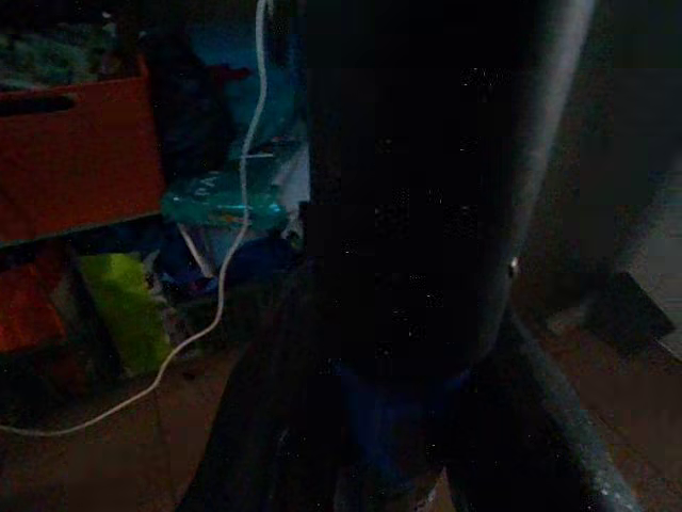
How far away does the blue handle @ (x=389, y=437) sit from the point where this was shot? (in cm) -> approx. 6.6 centimetres
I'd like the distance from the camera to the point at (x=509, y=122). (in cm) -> approx. 5.0 centimetres
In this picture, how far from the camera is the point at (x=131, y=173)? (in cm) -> approx. 62.7 centimetres
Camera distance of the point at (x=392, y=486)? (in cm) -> approx. 7.3 centimetres
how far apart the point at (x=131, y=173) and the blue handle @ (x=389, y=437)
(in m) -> approx. 0.658 metres
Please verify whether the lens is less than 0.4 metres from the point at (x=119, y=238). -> no
